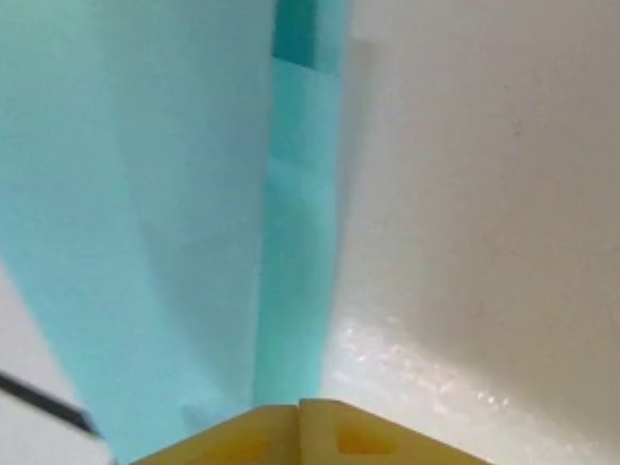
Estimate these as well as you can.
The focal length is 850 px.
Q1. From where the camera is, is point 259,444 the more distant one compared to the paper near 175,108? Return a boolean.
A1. False

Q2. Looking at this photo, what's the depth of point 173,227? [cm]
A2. 12.5 centimeters

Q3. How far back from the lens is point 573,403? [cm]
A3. 10.6 centimeters

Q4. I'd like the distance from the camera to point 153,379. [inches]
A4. 5.3 inches

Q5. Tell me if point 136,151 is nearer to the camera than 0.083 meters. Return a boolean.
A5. False

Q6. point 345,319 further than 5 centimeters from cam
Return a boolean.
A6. True

